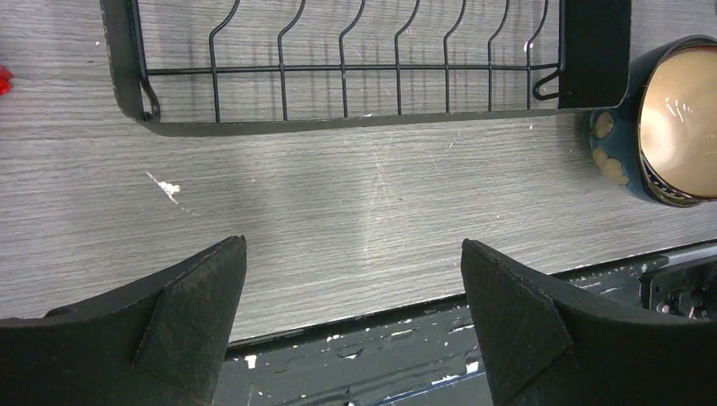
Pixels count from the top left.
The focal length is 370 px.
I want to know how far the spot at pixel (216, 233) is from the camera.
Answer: 8.7in
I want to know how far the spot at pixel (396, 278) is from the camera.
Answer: 10.5in
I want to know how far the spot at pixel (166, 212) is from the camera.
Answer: 8.2in
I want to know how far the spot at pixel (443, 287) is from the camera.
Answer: 11.1in
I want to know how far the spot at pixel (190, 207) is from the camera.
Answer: 8.4in
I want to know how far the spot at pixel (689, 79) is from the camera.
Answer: 10.9in
